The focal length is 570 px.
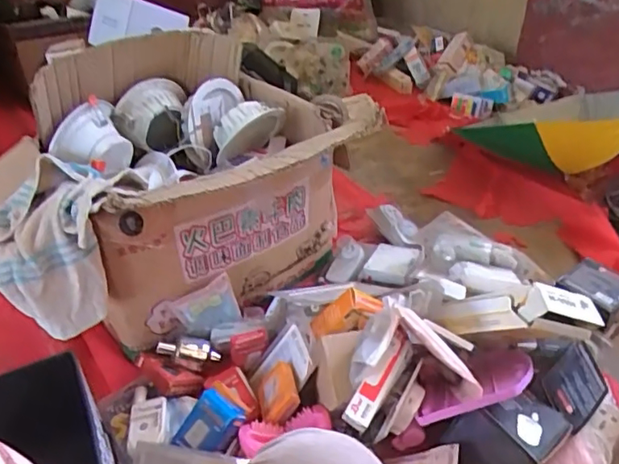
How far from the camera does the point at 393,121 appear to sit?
1891 millimetres

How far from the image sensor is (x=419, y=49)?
2028mm

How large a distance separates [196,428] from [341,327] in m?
0.27

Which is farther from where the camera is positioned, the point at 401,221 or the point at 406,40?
the point at 406,40

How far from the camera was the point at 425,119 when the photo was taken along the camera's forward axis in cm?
182.5

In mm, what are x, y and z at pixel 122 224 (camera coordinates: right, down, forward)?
(-294, -12, 908)

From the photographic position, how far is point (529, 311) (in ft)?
2.59

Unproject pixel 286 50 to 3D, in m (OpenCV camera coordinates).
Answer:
(-0.089, -0.703, 2.219)

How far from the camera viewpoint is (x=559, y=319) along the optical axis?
0.80 metres

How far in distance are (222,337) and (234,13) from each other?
1683mm

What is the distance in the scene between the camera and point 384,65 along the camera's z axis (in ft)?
7.23

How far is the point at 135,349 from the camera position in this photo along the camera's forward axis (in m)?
1.06

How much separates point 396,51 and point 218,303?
146.3cm

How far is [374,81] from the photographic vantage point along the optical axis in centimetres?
214.1

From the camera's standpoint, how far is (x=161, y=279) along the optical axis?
38.78 inches

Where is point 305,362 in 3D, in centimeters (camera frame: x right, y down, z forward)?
(-0.7, 21.0, 92.0)

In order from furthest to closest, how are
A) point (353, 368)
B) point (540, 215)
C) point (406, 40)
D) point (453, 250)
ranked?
point (406, 40)
point (540, 215)
point (453, 250)
point (353, 368)

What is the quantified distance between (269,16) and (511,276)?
1.83 metres

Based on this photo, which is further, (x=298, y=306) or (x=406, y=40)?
(x=406, y=40)

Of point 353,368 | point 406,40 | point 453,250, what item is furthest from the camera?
point 406,40

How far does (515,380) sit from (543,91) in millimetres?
1293

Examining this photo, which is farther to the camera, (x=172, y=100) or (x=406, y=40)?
(x=406, y=40)

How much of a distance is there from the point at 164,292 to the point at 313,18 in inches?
65.59
